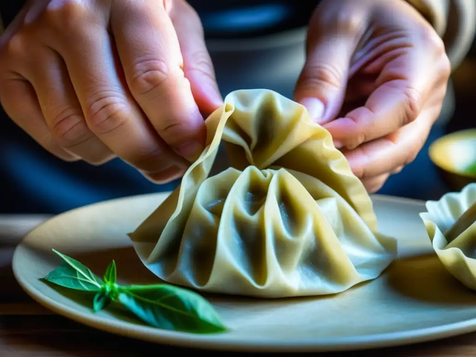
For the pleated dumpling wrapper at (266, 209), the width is 100 mm.
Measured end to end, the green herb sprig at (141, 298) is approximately 64 mm.
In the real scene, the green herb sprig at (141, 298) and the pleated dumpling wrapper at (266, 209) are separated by 71 mm, point to point.
